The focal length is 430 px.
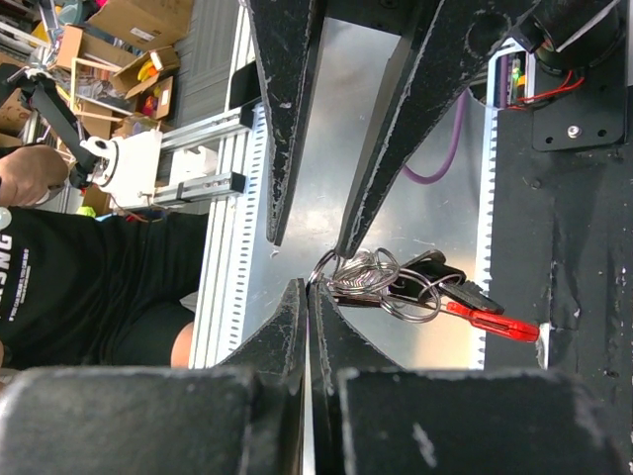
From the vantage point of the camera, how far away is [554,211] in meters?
0.376

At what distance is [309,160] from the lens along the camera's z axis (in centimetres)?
59.5

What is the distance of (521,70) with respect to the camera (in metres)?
0.420

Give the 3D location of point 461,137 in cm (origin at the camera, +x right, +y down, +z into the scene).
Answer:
(15.3, -10.6, 44.9)

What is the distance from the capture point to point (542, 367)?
0.360 metres

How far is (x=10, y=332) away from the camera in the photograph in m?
0.856

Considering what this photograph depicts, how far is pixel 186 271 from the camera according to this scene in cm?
101.6

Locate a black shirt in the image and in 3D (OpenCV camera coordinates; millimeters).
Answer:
[5, 287], at (-631, 101, 852)

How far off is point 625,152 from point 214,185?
54.3 cm

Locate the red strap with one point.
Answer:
(490, 321)

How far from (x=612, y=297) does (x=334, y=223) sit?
30.4cm

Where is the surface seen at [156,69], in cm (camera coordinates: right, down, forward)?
(-94.4, -99.2, 250.1)

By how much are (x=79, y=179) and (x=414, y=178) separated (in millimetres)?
658

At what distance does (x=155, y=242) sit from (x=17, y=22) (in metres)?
4.450

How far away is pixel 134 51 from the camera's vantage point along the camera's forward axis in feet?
9.173

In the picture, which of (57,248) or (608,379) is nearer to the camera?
(608,379)

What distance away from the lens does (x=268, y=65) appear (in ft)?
0.327

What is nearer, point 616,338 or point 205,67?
point 616,338

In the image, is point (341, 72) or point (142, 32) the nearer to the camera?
point (341, 72)
